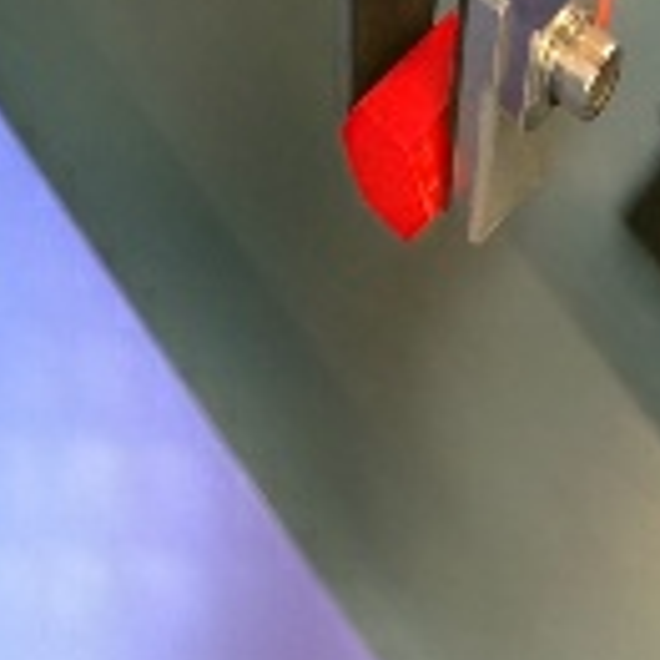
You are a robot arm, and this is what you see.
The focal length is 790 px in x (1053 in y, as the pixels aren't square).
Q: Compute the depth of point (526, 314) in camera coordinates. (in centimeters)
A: 20.2 cm
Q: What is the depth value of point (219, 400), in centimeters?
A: 18.9 cm
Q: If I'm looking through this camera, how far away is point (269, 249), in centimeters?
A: 20.0 cm
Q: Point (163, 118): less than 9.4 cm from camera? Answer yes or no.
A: no
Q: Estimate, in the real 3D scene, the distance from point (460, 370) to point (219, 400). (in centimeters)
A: 5.9 cm
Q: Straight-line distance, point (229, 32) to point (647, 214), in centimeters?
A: 11.8 cm
